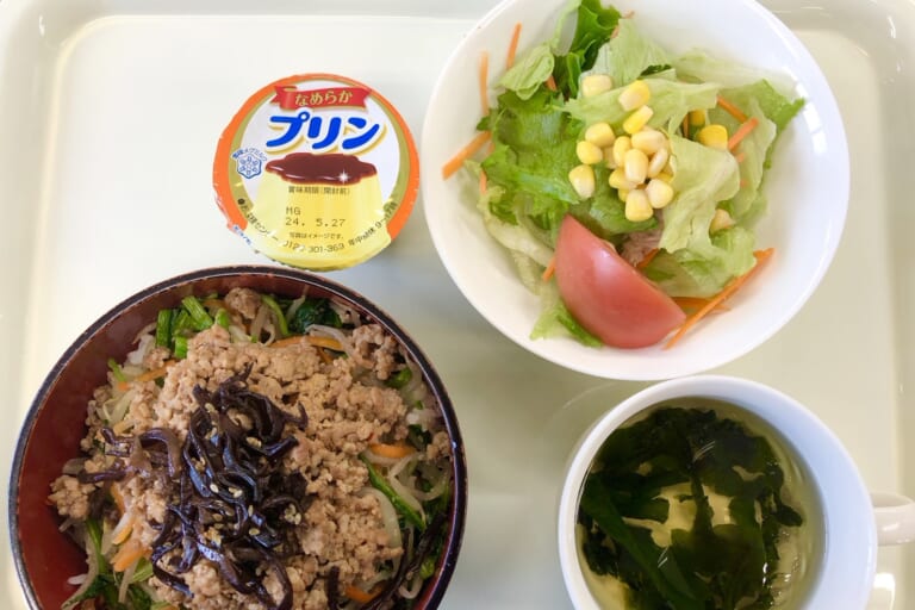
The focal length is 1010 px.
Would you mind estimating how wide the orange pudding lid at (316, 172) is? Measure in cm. approx. 7 centimeters
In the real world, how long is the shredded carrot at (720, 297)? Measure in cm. approx. 5 centimeters
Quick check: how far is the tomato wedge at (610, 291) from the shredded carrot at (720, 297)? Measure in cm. approx. 4 centimeters
